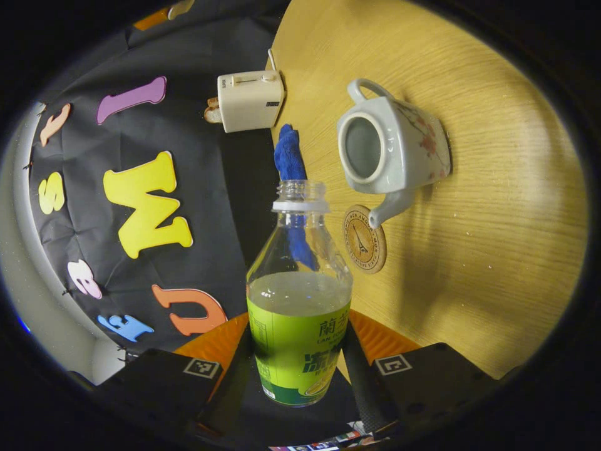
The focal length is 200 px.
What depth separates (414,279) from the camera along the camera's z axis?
0.19 m

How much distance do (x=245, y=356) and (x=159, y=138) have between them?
0.67 meters

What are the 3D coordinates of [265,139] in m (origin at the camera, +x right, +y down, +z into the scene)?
(-0.105, -0.300, 0.553)

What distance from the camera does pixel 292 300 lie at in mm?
88

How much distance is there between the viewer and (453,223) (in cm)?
13.5

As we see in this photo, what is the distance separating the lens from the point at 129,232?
0.47 meters

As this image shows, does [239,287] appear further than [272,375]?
Yes

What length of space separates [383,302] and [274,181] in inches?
18.80

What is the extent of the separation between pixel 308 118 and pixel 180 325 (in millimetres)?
902

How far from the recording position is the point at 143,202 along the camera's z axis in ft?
1.56

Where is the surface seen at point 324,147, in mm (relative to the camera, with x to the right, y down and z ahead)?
(45, -164, 340)

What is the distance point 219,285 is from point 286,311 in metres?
0.60

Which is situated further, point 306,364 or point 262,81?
point 262,81

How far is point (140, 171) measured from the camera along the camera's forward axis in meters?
0.45

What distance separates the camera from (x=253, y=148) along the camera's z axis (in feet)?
1.80

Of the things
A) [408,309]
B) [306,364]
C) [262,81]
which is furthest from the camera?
[262,81]

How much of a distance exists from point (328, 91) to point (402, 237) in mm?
293

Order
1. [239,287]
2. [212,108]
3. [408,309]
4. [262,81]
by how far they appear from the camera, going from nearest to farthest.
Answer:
1. [408,309]
2. [262,81]
3. [212,108]
4. [239,287]

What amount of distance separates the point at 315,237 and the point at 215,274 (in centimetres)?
58.3

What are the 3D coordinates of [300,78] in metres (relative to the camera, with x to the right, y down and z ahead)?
(0.003, -0.375, 0.328)

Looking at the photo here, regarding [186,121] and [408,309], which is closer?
[408,309]

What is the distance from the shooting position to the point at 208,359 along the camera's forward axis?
0.07 m

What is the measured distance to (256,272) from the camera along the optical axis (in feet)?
0.33
